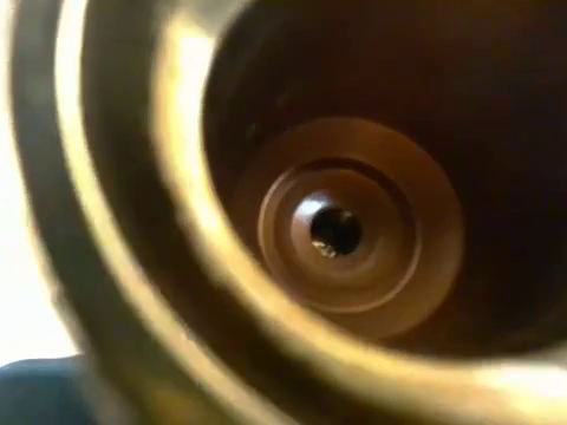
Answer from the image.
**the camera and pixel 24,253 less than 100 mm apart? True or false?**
False

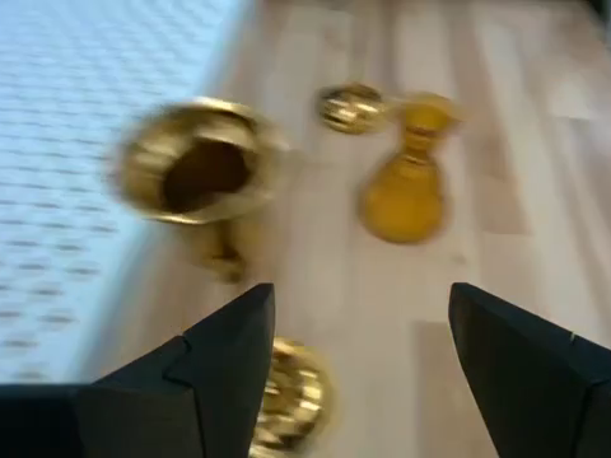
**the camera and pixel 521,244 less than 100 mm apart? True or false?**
False

